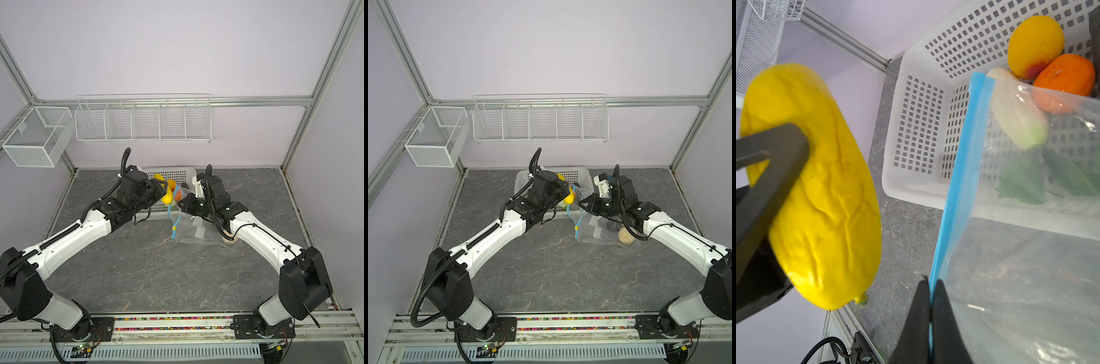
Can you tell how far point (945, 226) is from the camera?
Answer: 0.096 metres
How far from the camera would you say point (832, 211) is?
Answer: 0.092 metres
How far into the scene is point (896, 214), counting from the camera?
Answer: 0.502 metres
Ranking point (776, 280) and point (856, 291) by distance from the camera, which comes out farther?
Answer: point (776, 280)
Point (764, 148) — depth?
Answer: 0.092 metres
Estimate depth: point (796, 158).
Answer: 0.091 metres
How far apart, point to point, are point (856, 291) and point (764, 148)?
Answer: 0.071 metres
